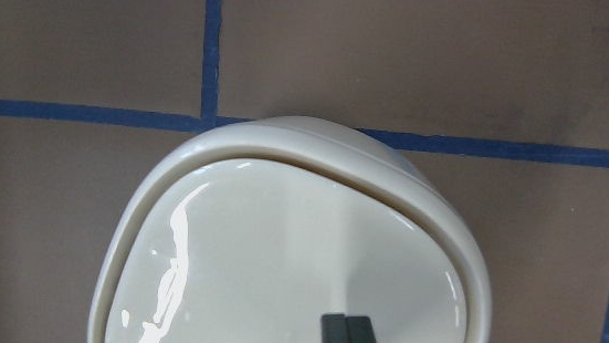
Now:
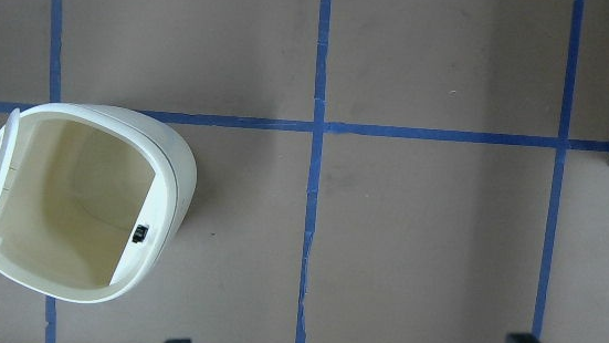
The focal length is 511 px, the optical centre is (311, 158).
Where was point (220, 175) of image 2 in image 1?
hidden
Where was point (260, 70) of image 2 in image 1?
[549, 62]
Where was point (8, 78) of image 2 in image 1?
[141, 73]
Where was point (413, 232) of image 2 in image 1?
out of view
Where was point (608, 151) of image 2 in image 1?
out of view
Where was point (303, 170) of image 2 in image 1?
out of view
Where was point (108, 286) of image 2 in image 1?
out of view
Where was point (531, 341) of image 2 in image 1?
on the gripper
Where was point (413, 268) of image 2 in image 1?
out of view
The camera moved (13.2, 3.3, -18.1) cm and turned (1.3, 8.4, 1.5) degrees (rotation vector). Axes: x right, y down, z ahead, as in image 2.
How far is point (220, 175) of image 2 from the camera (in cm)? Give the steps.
Match in image 1: hidden, so can't triangulate
Estimated depth ≈ 48.3 cm
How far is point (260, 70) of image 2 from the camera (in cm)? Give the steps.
Match in image 1: (549, 62)
Lens distortion: small
Corrected for the turn = (549, 62) rotated by (-1.3, -8.4, -1.5) degrees = (460, 74)
Disparity in x = 460 − 260 = 200 px
Pixels from centre = 460 − 311 = 149 px
Depth = (focal length × move right − pixels from centre × move ahead) ÷ disparity = (511 × 13.2 − 149 × (-18.1)) ÷ 200 = (6745.2 − (-2696.9)) ÷ 200 = 9442.1 ÷ 200 = 47.2 cm
